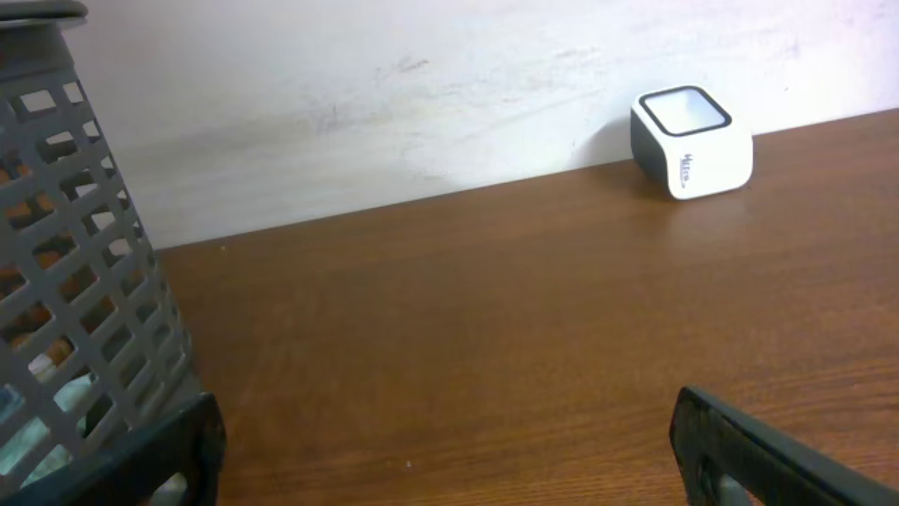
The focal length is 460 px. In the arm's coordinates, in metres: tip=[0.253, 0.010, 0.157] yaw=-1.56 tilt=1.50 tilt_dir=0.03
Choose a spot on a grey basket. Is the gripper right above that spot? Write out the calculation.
Grey basket: pixel (86, 294)
Spot straight below the gripper: below the picture
Error right in the picture ≈ -0.214 m
Error up in the picture ≈ 0.141 m
Picture right, in the arm's axes = (cos(yaw), sin(yaw)) = (cos(-1.56), sin(-1.56)) = (0.011, -1.000)
Picture up, in the arm's axes = (-sin(yaw), cos(yaw)) = (1.000, 0.011)
Move = error right × picture right + error up × picture up = -0.214 × (0.011, -1.000) + 0.141 × (1.000, 0.011) = (0.139, 0.216) m
Target = tip + move = (0.253, 0.010) + (0.139, 0.216) = (0.392, 0.226) m
Length of the move = √(0.139² + 0.216²) = 0.257 m
Lined up (within 0.02 m)? 0.257 ≥ 0.02, so no
